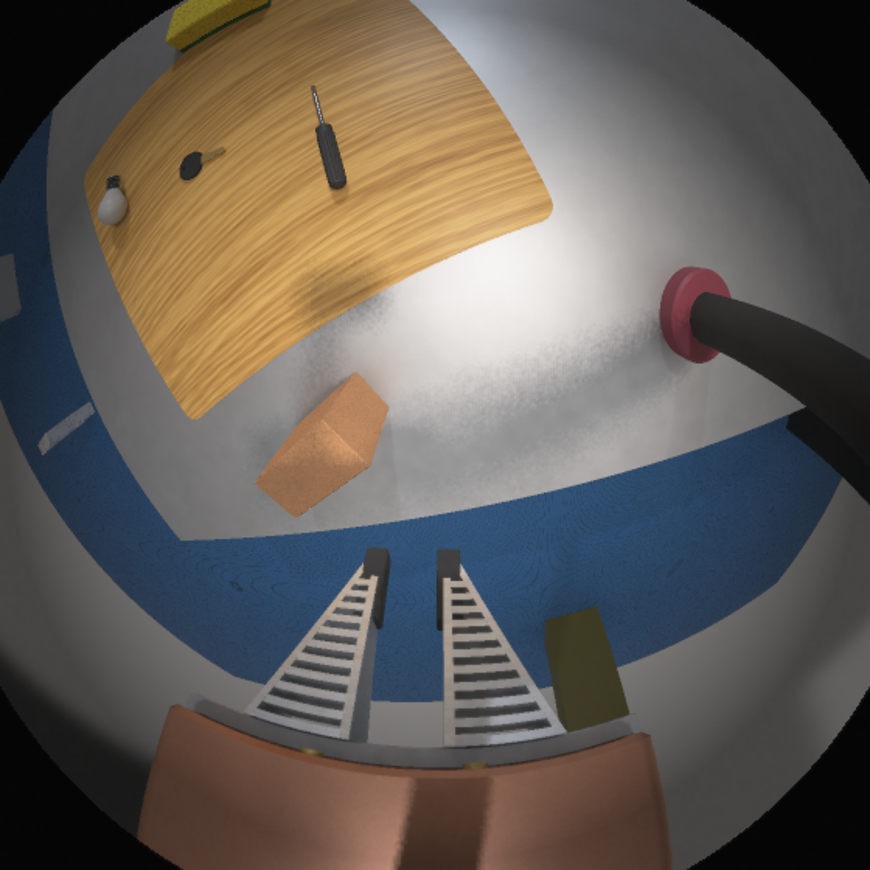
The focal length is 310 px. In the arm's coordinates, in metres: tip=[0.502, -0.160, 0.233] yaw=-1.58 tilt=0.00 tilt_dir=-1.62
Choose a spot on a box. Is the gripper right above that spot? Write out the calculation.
Box: pixel (327, 448)
Going straight down, the gripper lands at: (426, 388)
Error right in the picture: about -0.058 m
Error up in the picture: about -0.003 m
Picture right, in the arm's axes = (cos(yaw), sin(yaw)) = (cos(-1.58), sin(-1.58)) = (-0.009, -1.000)
Picture up, in the arm's axes = (-sin(yaw), cos(yaw)) = (1.000, -0.009)
Move = error right * picture right + error up * picture up = -0.058 * (-0.009, -1.000) + (-0.003) * (1.000, -0.009) = (-0.002, 0.058) m
New position = tip + move = (0.502, -0.160) + (-0.002, 0.058) = (0.500, -0.102) m
Length of the move = sqrt((-0.002)^2 + 0.058^2) = 0.058 m
Lined up (within 0.02 m)? 0.058 >= 0.02, so no
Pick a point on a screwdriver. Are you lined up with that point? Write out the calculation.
Screwdriver: pixel (328, 148)
Going straight down, the gripper lands at: (426, 388)
Error right in the picture: about -0.065 m
Error up in the picture: about 0.195 m
Picture right, in the arm's axes = (cos(yaw), sin(yaw)) = (cos(-1.58), sin(-1.58)) = (-0.009, -1.000)
Picture up, in the arm's axes = (-sin(yaw), cos(yaw)) = (1.000, -0.009)
Move = error right * picture right + error up * picture up = -0.065 * (-0.009, -1.000) + 0.195 * (1.000, -0.009) = (0.196, 0.063) m
New position = tip + move = (0.502, -0.160) + (0.196, 0.063) = (0.698, -0.097) m
Length of the move = sqrt(0.196^2 + 0.063^2) = 0.206 m
Lined up (within 0.02 m)? 0.206 >= 0.02, so no
